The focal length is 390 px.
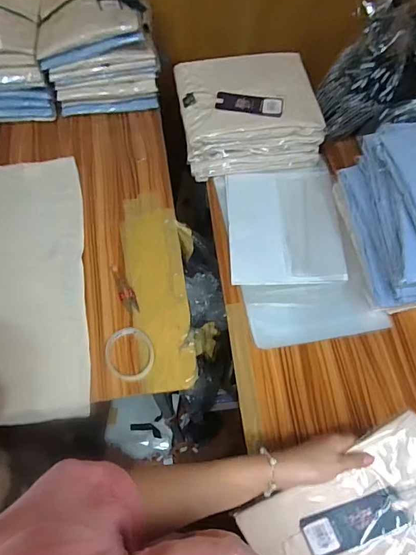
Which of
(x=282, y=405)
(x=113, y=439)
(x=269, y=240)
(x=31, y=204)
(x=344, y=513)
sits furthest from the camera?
(x=113, y=439)

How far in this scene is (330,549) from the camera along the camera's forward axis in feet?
1.36

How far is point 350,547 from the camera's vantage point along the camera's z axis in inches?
16.24

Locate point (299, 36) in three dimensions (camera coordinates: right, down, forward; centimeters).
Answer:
(23.1, -60.2, 112.3)

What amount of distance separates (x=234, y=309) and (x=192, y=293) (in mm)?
148

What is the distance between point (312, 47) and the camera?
1.14 m

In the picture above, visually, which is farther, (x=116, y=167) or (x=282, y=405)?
(x=116, y=167)

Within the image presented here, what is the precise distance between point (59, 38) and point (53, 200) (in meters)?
0.31

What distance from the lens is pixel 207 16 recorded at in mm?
1082

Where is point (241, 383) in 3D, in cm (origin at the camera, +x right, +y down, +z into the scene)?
(5.4, 17.3, 60.3)

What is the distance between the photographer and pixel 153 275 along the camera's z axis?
711 mm

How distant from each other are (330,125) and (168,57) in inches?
20.68

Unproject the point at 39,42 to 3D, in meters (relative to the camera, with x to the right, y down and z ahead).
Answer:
(-0.335, -0.452, 0.843)

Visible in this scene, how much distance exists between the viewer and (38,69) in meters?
0.85

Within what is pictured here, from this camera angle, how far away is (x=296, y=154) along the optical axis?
81.1 centimetres

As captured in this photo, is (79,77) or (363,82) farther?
(79,77)

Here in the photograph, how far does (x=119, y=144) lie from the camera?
903 mm

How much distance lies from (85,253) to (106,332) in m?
0.17

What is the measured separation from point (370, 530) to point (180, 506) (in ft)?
0.78

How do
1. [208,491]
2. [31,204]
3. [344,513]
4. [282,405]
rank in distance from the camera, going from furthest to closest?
[31,204] → [282,405] → [344,513] → [208,491]

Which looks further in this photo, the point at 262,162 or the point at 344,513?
the point at 262,162

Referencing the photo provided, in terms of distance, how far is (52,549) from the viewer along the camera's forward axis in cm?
17.5

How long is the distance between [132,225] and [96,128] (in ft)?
0.98
